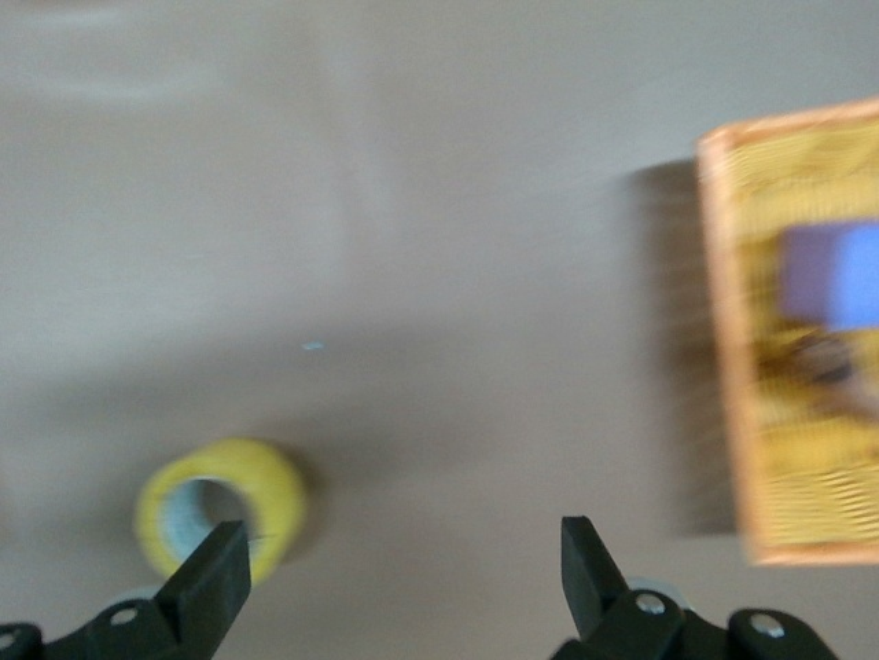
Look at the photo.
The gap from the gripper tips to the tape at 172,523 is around 340 mm.
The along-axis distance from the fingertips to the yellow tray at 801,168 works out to 200 mm.
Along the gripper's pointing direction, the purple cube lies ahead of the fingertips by 166 mm.
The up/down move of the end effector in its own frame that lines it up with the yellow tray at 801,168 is 145 mm up.
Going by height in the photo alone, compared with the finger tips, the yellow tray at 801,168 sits higher.
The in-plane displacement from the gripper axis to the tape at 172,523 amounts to 202 mm left and 121 mm down.
